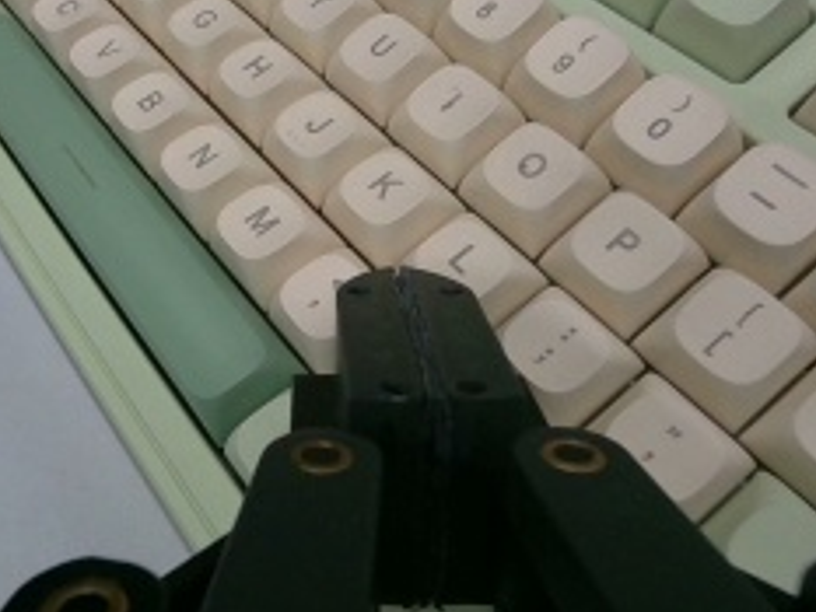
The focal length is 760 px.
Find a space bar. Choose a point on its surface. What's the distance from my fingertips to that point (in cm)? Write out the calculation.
Where the fingertips would meet: at (391, 327), depth ≈ 11.2 cm
Space bar: at (222, 354), depth ≈ 11.8 cm
Forward = object depth - fingertip depth = 11.8 - 11.2 = 0.6 cm
Right of the fingertips ≈ -2.6 cm
Down from the fingertips ≈ 0.5 cm
Distance = √(forward² + right² + down²) = √(0.6² + (-2.6)² + 0.5²) = 2.7 cm
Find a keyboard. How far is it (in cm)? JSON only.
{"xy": [278, 78], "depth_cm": 14.1}
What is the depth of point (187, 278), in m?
0.126
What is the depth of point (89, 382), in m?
0.130
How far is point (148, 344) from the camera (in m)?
0.125
